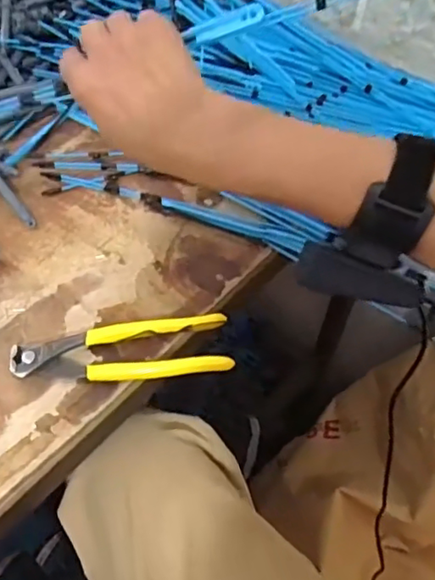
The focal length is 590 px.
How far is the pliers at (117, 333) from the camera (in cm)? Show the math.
Edges: (8, 369), (221, 313)
Actual size across the line of sight ≈ 16.8 cm
Apparent size = √((221 - 8)² + (369 - 313)²) = 220 px
Depth = focal length · actual size / apparent size = 590 · 16.8 / 220 = 45.1 cm
